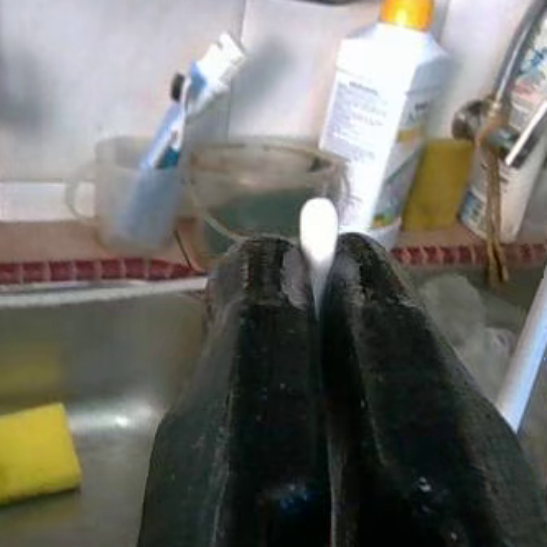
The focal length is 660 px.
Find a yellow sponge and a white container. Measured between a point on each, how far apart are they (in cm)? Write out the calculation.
Yellow sponge: at (10, 457), depth: about 50.1 cm
White container: at (394, 70), depth: about 50.7 cm
Offset in the image plane: about 41.8 cm
Depth offset = 50.7 - 50.1 = 0.6 cm
Straight-line distance = sqrt(offset in the image plane^2 + depth offset^2) = sqrt(41.8^2 + 0.6^2) = 41.8 cm
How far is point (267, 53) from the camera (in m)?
0.564
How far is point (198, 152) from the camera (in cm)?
52.4
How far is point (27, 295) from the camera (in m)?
0.479
